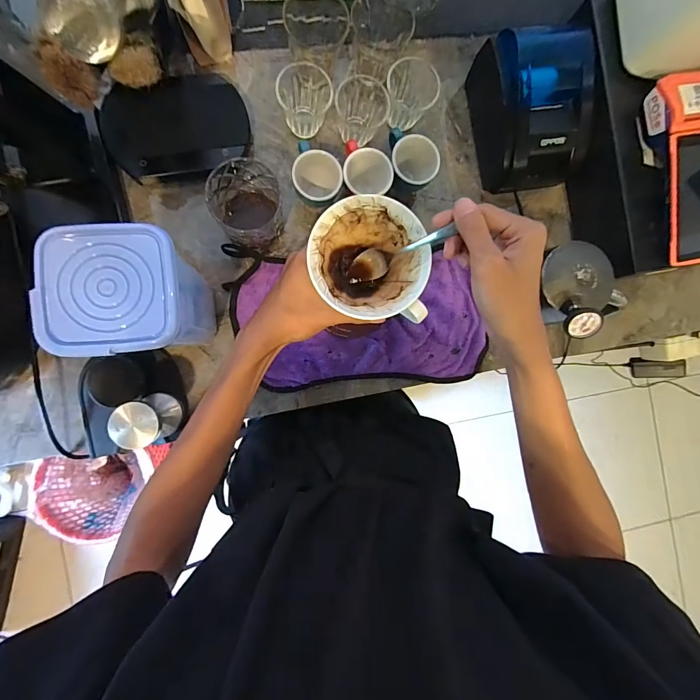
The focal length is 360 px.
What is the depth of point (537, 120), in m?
0.447
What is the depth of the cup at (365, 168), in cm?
49.1
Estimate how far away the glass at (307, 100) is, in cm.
48.1
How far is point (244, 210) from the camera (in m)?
0.420
